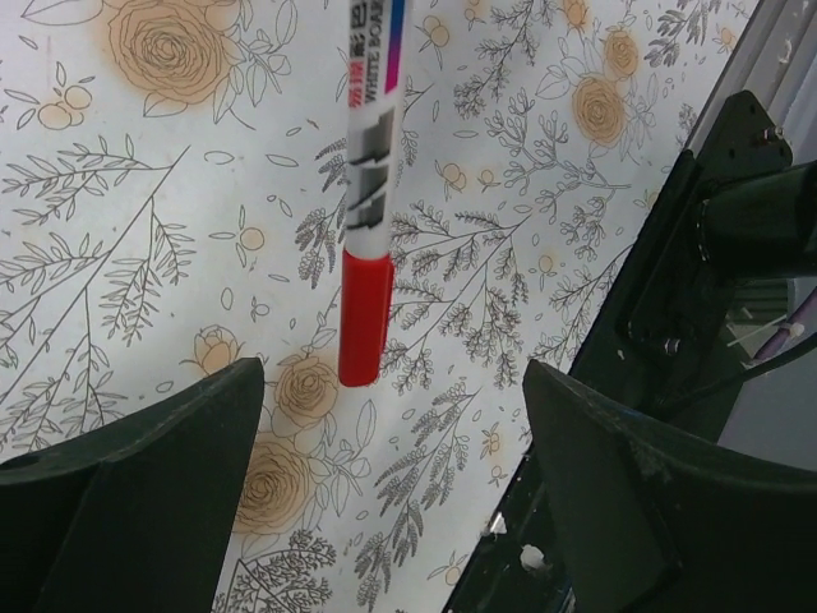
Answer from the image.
Prompt: whats the distance to the marker from the gripper fingers
Measure in centimetres.
Response: 9.6 cm

